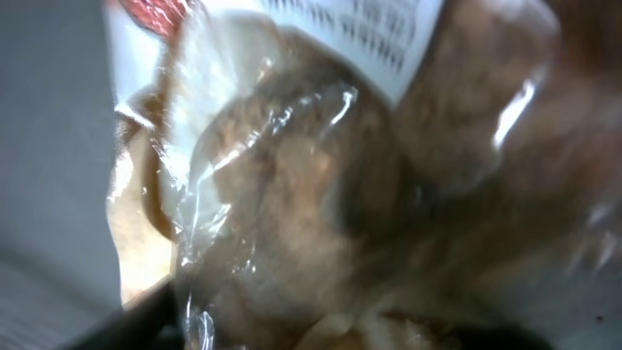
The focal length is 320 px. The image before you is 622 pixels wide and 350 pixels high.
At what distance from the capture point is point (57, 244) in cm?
12.6

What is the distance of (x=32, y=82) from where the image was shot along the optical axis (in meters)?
0.091

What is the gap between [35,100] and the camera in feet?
0.307

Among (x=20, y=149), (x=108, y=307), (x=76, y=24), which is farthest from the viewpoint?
(x=108, y=307)

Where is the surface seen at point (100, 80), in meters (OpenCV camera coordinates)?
(-0.060, -0.027, 0.088)

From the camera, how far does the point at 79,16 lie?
8.0 centimetres

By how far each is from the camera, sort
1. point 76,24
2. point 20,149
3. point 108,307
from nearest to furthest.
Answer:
point 76,24, point 20,149, point 108,307

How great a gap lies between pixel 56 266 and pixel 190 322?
88mm

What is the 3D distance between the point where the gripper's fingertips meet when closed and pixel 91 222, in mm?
85

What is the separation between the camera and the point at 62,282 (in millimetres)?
137

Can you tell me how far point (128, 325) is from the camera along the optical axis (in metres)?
0.064

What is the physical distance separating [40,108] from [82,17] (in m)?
0.034

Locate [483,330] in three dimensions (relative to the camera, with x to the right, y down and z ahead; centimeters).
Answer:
(3.4, 3.0, 6.1)

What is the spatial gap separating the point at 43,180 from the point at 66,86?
4.1cm

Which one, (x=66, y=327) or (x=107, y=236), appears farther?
(x=66, y=327)

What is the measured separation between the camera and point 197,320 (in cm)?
8.8

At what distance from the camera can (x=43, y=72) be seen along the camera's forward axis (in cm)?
8.9

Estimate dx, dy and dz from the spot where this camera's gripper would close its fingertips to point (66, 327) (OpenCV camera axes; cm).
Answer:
(-12.0, 4.1, 5.9)

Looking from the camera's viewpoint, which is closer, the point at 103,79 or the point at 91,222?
the point at 103,79

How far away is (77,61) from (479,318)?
119mm

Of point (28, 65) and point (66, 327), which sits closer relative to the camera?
point (28, 65)

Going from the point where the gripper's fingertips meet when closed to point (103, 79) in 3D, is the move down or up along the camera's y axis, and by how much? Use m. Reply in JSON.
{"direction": "up", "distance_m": 0.061}

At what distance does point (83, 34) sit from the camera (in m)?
0.083

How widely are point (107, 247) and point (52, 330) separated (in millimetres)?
78

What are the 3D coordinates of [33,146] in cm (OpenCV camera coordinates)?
(-9.1, -1.0, 10.2)

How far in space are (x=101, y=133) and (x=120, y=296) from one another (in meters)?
0.079
